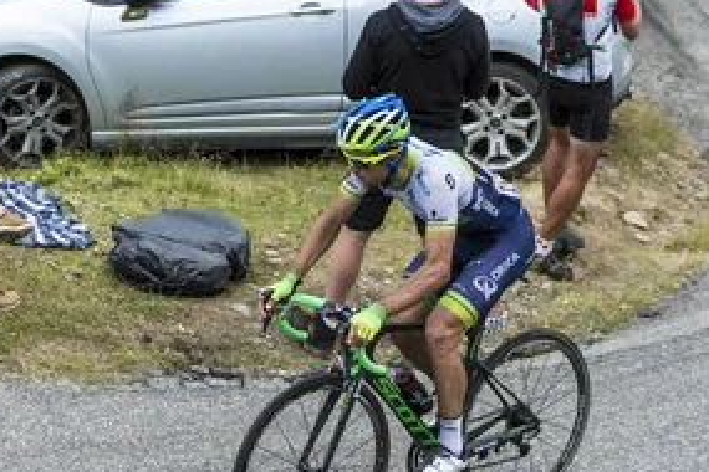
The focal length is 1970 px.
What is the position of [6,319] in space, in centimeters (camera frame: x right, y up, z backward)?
(-165, -39, -938)

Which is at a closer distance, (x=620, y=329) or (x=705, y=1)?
(x=620, y=329)

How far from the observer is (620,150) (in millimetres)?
12664

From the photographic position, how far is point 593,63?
34.1 feet

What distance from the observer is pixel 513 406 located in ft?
26.2

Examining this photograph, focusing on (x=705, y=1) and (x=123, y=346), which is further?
(x=705, y=1)

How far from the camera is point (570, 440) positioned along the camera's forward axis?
8.31 m

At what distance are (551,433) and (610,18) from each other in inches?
113

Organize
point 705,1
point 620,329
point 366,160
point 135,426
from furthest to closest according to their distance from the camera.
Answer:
point 705,1
point 620,329
point 135,426
point 366,160

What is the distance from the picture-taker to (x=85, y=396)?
8.76 metres

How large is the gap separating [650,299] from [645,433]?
197 cm

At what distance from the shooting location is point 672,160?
12.8 metres

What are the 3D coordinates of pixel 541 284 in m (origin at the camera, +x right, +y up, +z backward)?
(1.02, -0.26, -10.72)

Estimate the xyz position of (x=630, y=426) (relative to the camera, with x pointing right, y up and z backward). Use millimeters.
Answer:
(1254, -864, -8943)

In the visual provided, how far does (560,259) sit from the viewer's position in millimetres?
10911

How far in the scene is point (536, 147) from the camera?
1176 centimetres

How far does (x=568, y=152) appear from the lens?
35.0 ft

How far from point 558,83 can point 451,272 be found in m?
3.18

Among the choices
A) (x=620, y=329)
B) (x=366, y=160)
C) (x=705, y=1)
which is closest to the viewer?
(x=366, y=160)

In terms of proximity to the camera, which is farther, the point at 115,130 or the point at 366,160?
the point at 115,130

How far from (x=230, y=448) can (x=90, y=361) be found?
1.07 meters

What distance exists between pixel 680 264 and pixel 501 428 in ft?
11.7

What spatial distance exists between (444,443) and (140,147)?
4.40m
